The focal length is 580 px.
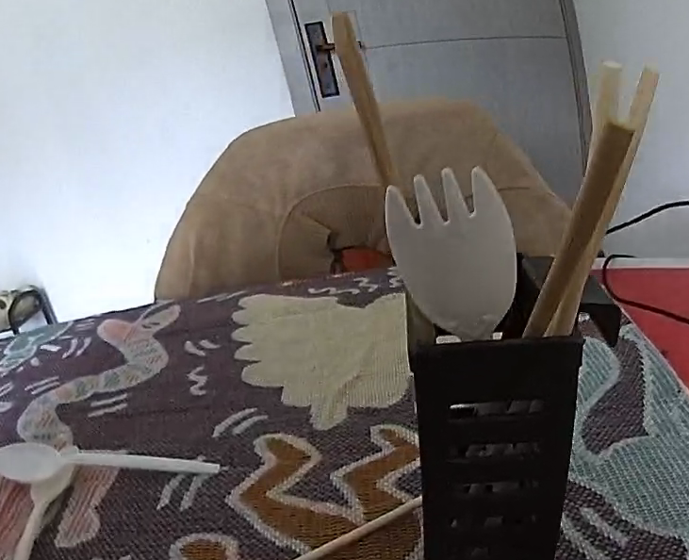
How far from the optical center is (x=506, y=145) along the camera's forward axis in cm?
67.7

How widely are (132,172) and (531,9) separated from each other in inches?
52.48

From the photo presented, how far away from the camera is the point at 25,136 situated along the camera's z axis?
171.8 cm

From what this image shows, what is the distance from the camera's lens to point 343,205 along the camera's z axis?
758 mm

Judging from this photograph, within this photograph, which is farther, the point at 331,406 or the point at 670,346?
the point at 670,346

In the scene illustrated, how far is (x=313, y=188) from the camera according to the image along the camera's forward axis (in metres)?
0.767

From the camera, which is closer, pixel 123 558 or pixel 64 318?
pixel 123 558

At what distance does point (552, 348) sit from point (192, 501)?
8.62 inches

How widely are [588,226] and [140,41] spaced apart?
5.898 feet

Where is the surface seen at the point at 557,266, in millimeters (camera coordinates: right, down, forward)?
(51, -6, 135)

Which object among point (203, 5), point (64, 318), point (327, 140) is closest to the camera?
point (327, 140)

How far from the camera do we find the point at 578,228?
0.410 feet

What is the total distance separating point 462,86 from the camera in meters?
1.665

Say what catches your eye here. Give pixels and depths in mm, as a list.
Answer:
- spork [453,263]: 130 mm
- black holder [500,480]: 156 mm

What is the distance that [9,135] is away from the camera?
67.48 inches

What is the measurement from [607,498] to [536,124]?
5.355 ft

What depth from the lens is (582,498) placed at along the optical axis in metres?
0.246

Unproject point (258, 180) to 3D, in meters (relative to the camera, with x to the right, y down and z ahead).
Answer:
(-0.111, -0.138, 0.782)
